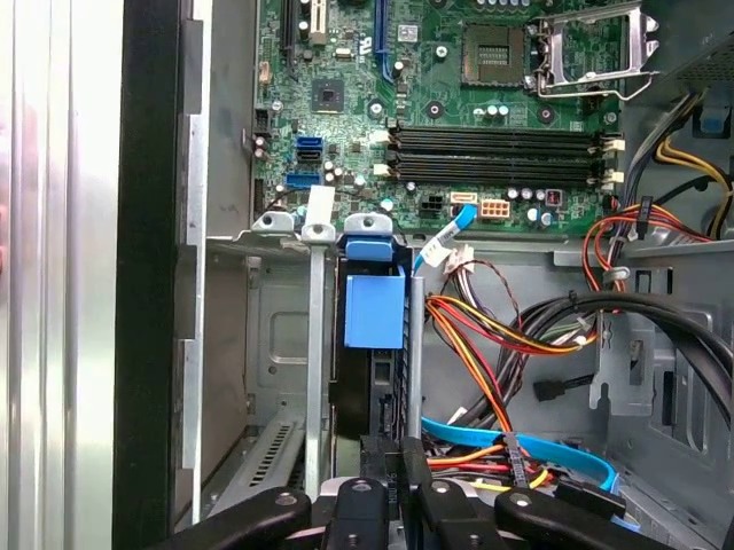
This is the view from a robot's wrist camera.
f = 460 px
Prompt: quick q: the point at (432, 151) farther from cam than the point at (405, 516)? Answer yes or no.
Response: Yes

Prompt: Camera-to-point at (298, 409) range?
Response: Estimated at 31.5 cm.

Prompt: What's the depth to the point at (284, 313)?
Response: About 31.7 cm.

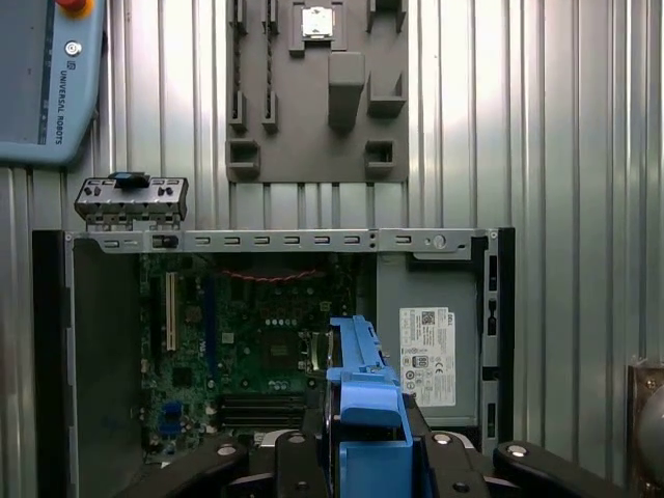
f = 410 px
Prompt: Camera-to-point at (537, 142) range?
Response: Estimated at 46.9 cm.

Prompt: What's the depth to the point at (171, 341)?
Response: About 45.0 cm.

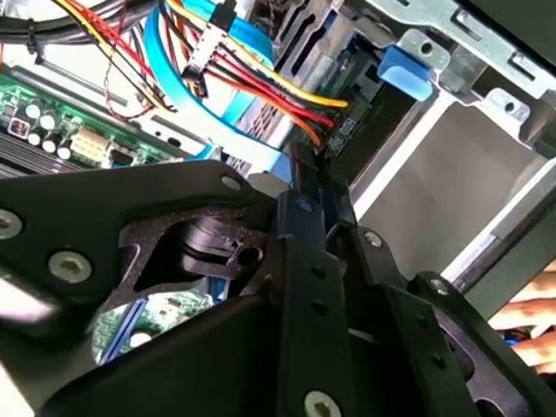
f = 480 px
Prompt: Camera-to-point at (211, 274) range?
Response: Estimated at 11.3 cm.

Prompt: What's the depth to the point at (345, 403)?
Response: About 6.8 cm.

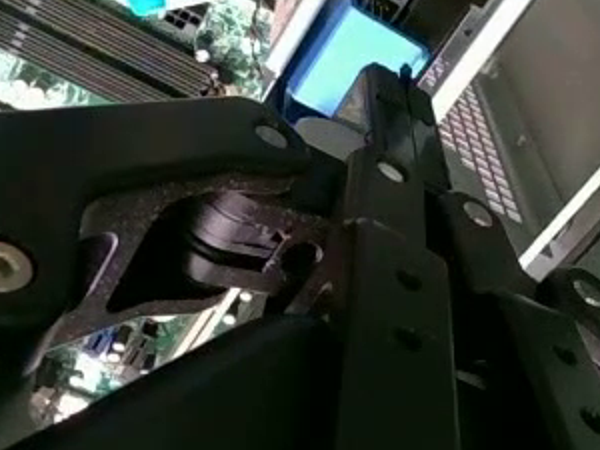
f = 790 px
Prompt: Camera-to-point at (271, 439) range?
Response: Estimated at 7.6 cm.

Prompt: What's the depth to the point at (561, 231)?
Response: About 19.3 cm.

